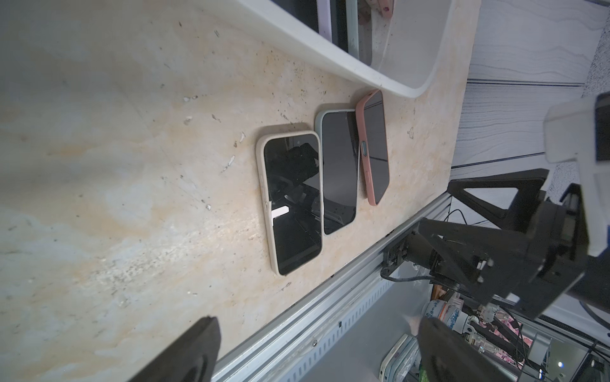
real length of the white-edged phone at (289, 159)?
Best guess, 0.146 m.
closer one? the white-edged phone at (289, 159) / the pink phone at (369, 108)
I'd say the white-edged phone.
